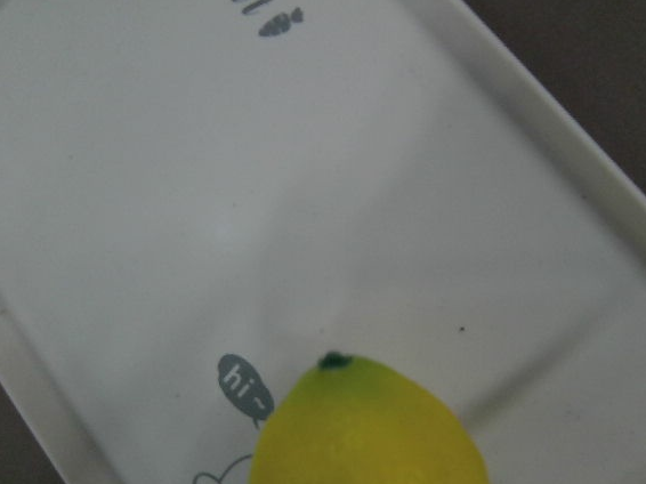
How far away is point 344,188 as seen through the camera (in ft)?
0.599

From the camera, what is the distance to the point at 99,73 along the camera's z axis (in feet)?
0.690

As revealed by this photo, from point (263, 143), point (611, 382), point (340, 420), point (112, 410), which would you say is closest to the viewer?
point (340, 420)

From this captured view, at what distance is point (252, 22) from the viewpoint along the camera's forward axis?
7.52 inches

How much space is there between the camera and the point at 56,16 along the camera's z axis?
21.6 cm

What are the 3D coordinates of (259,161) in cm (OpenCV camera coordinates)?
(-2.3, -2.9, 19.2)

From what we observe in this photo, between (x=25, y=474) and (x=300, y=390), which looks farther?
(x=25, y=474)

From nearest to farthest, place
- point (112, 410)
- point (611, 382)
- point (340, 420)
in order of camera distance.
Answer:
point (340, 420) → point (611, 382) → point (112, 410)

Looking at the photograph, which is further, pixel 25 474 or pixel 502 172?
pixel 25 474

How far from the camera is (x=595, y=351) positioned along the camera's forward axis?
161 mm

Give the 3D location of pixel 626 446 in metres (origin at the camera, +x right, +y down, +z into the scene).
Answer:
(0.092, 0.062, 0.159)

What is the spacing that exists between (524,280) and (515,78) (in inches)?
2.43

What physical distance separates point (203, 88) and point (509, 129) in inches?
4.32

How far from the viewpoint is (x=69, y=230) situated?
0.217 meters

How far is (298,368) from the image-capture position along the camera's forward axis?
0.190 meters

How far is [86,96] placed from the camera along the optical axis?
0.697ft

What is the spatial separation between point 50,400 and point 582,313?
206mm

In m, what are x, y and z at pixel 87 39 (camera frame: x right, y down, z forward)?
(-0.094, -0.081, 0.212)

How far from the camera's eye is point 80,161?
0.702 feet

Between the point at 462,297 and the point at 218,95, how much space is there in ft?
0.372

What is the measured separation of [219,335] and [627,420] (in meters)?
0.138

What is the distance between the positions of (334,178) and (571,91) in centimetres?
7.9

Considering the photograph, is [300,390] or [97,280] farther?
[97,280]
